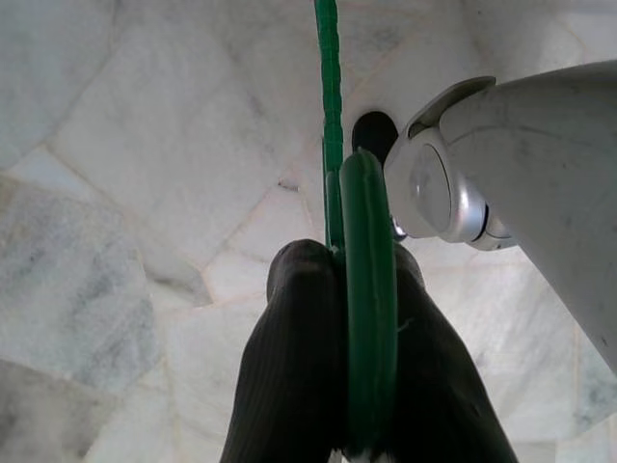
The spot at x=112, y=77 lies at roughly 58.1 centimeters from the camera.
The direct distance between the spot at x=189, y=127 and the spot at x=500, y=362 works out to 63.7 centimeters.
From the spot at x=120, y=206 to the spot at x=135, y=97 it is 17.2 centimeters.
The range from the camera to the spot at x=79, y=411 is 70.0 centimeters.
